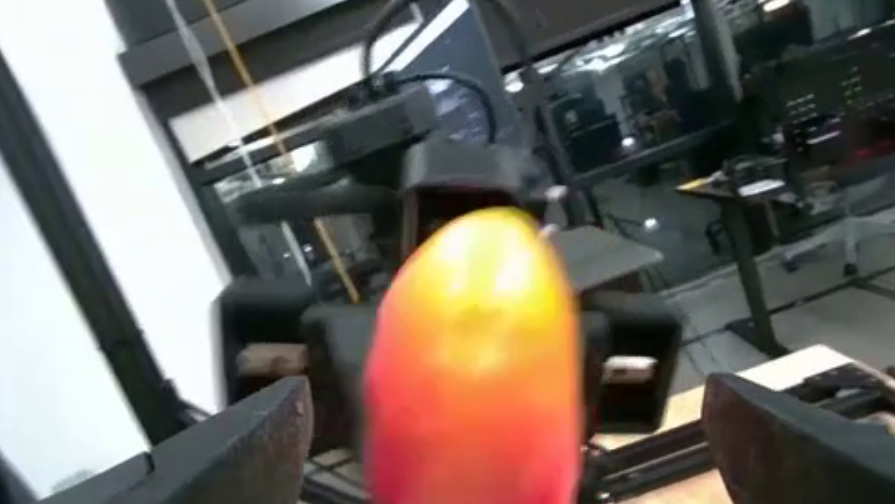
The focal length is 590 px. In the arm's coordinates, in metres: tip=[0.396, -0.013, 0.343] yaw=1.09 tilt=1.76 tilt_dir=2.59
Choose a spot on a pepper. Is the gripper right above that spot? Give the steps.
Pepper: pixel (477, 397)
Spot straight below the gripper: (517, 397)
Gap right in the image ≈ -0.007 m
Gap up in the image ≈ -0.001 m
Image right, in the arm's axes = (cos(yaw), sin(yaw)) = (cos(1.09), sin(1.09)) = (0.462, 0.887)
Image up, in the arm's axes = (-sin(yaw), cos(yaw)) = (-0.887, 0.462)
Move = gap right · image right + gap up · image up = -0.007 · (0.462, 0.887) + (-0.001) · (-0.887, 0.462) = (-0.002, -0.007) m
Target = tip + move = (0.396, -0.013) + (-0.002, -0.007) = (0.394, -0.020) m
Length of the move = √((-0.002)² + (-0.007)²) = 0.007 m
Lined up (within 0.02 m)? 0.007 < 0.02, so yes
